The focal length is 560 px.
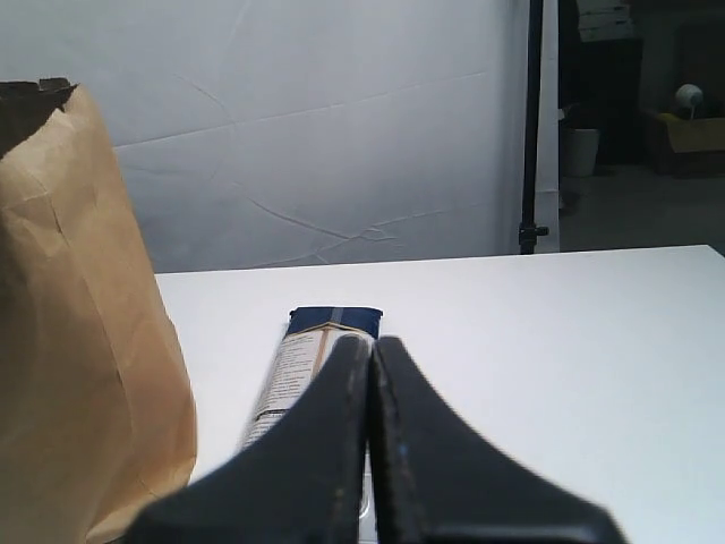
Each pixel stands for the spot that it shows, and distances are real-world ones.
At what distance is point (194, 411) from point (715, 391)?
0.43 metres

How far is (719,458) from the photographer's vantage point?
403 mm

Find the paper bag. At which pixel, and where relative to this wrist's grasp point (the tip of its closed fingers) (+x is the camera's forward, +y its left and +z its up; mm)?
(68, 340), offset (175, 155, -14)

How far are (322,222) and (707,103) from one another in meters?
2.82

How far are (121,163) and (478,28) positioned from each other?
25.96 inches

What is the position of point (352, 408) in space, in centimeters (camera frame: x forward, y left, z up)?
(8.5, 0.1, -2.4)

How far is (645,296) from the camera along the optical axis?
0.63m

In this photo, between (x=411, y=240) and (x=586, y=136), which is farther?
(x=586, y=136)

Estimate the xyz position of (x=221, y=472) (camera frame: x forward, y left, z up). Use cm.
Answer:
(6.6, 1.6, -2.6)

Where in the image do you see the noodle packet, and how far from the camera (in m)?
[312,350], 0.525 m

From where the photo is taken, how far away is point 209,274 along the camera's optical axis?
771mm

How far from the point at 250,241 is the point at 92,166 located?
2.339 feet

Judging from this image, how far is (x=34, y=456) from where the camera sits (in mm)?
308

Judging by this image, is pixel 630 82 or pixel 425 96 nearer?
pixel 425 96

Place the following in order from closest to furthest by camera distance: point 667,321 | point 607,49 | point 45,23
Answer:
1. point 667,321
2. point 45,23
3. point 607,49

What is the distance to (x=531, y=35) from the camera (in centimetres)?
87.4

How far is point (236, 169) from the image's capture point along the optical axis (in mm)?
1005

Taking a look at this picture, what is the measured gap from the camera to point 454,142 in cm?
96.4

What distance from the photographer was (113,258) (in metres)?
0.35
